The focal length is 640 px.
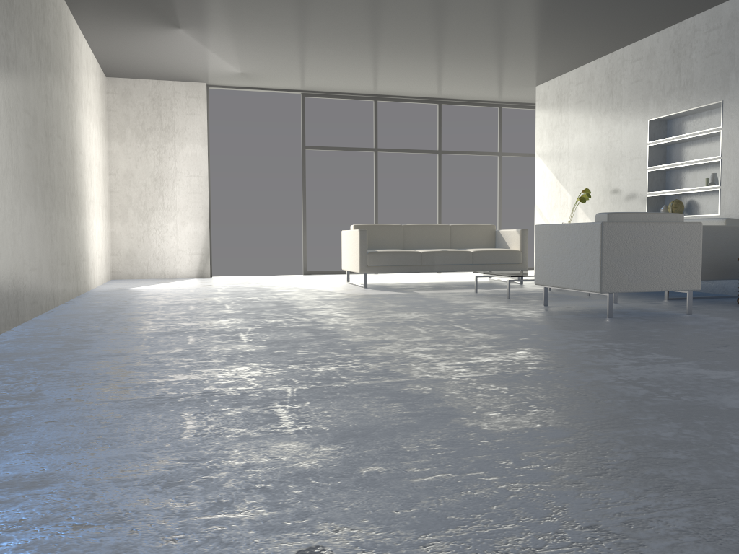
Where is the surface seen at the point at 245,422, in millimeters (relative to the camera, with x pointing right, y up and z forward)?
(-337, -396, 1744)

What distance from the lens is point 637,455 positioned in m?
1.46

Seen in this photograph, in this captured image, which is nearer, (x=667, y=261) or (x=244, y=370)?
(x=244, y=370)

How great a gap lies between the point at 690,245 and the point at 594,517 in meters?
3.42

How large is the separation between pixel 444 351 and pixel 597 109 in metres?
5.41

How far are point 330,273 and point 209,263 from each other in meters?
1.65

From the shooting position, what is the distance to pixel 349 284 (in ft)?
22.9

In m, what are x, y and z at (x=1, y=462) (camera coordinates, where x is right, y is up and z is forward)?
(-0.83, -0.42, 1.44)

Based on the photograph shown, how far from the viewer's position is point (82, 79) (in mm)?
6163

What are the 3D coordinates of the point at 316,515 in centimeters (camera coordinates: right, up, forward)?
(-10, -43, 115)

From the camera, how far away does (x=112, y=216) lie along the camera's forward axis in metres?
7.98

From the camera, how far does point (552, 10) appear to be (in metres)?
5.64

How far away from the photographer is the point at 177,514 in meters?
1.16

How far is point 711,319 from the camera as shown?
385cm

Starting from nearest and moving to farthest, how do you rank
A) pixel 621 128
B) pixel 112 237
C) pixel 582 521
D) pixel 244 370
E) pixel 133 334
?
1. pixel 582 521
2. pixel 244 370
3. pixel 133 334
4. pixel 621 128
5. pixel 112 237

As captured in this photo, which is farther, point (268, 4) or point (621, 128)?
point (621, 128)

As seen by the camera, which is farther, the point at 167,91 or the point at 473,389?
the point at 167,91

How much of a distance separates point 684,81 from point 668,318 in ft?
10.1

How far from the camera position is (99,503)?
1.21 meters

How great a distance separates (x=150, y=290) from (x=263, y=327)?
122 inches

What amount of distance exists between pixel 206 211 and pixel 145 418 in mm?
6771

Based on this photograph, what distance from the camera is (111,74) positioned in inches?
305

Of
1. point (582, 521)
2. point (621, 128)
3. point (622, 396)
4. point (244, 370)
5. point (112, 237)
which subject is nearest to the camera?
point (582, 521)
